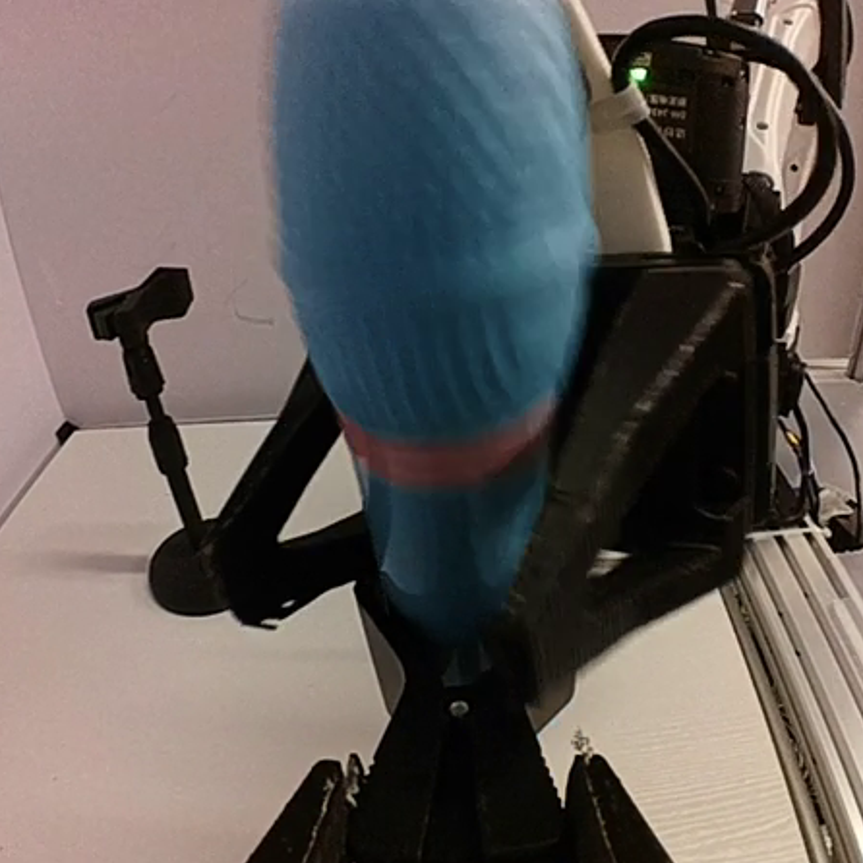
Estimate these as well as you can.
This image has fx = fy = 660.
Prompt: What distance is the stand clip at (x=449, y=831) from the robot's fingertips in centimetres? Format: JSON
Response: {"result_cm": 0.8}

